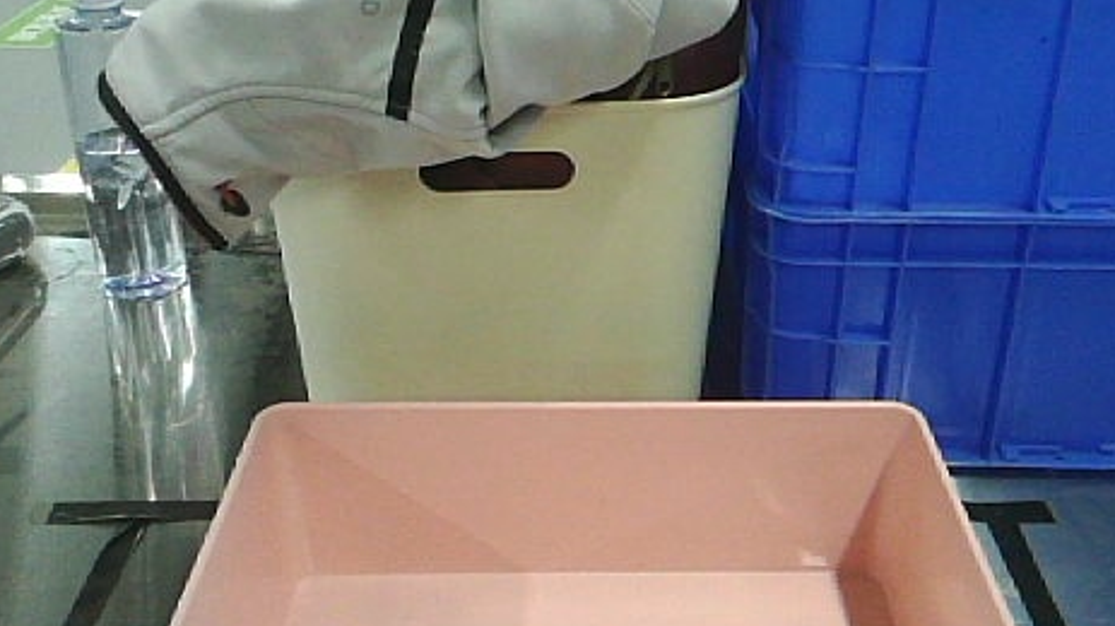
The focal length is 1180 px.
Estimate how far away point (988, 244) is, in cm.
63.3
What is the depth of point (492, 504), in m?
0.595
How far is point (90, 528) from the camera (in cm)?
65.6
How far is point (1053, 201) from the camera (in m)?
0.618
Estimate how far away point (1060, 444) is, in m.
0.689
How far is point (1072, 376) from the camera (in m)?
0.672
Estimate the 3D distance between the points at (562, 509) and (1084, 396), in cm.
31.1
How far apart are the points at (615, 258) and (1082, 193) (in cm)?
24.6
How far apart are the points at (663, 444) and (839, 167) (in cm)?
16.8
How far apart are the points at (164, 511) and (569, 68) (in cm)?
36.5
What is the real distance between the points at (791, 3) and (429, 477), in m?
0.296
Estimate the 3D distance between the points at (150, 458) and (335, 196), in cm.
24.0
